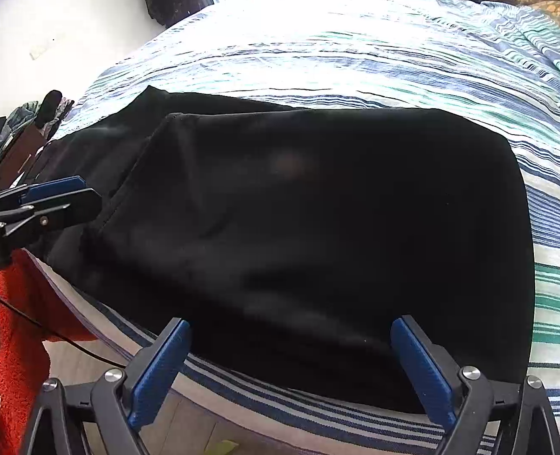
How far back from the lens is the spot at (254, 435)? About 3.8 inches
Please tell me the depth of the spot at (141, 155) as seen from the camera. About 6.8 inches
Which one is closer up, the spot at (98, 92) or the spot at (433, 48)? The spot at (433, 48)
